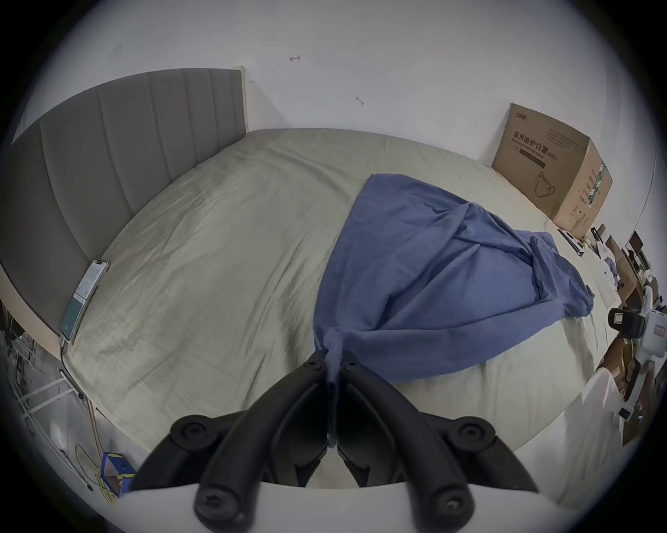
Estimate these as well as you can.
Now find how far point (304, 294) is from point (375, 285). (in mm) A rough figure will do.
Around 75 millimeters.
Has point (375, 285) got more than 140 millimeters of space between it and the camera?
Yes.
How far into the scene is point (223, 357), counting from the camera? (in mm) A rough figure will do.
Around 146 millimeters.
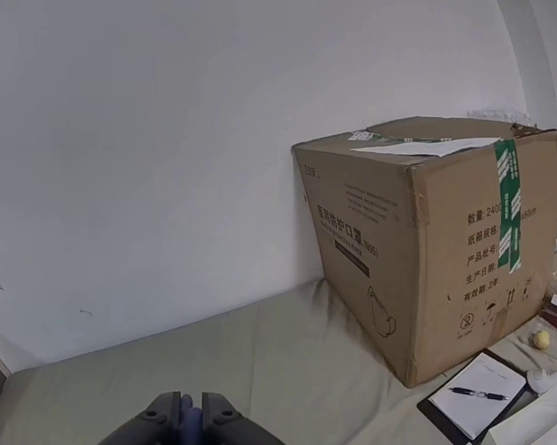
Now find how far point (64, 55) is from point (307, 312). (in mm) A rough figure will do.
Around 1165 millimeters.
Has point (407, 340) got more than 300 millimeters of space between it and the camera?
Yes.
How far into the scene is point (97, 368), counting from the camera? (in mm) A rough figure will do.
Around 861 millimeters.
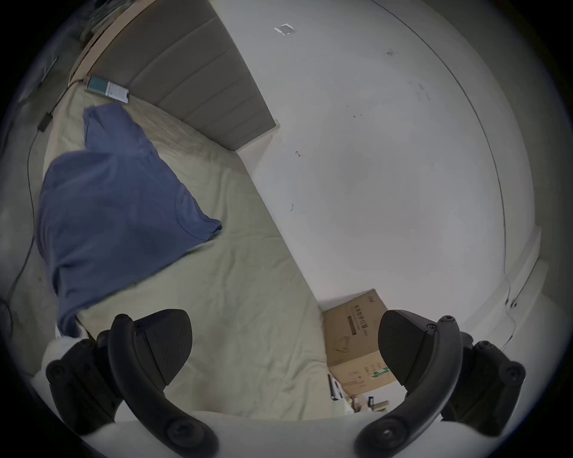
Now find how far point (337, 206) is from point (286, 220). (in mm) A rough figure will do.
Around 389 millimeters.
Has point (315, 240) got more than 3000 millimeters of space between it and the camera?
No.
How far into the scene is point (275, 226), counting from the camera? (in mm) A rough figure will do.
Around 1185 millimeters.
